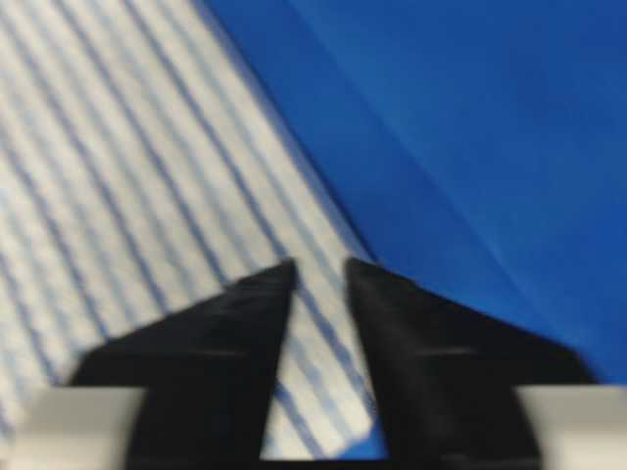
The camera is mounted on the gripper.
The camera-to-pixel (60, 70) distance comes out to 306 millimetres.
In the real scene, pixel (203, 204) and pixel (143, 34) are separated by 93 millimetres, point to point.
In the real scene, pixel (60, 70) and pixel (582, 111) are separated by 242 millimetres, point to point.
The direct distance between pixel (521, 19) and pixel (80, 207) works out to 218 millimetres.
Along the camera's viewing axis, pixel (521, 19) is 291 millimetres out.
